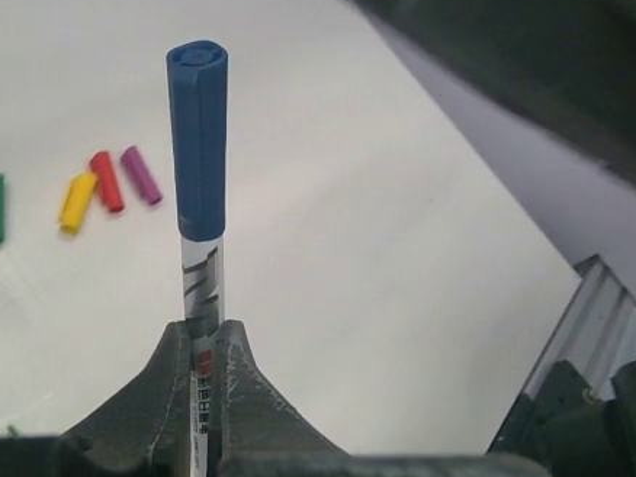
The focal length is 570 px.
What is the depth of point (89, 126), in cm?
38.3
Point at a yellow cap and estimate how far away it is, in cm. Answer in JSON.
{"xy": [82, 186], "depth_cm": 34.7}
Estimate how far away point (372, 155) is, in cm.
52.8
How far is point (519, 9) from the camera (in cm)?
9.7
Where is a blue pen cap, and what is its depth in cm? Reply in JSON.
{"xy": [198, 65], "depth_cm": 10.7}
